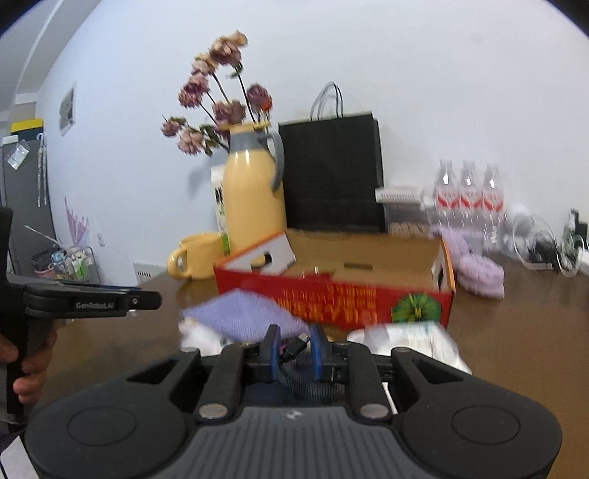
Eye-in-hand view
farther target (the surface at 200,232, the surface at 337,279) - the surface at 200,232
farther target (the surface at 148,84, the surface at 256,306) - the surface at 148,84
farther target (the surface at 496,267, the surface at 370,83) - the surface at 370,83
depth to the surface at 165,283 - 55 cm
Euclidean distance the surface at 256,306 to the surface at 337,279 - 24 cm
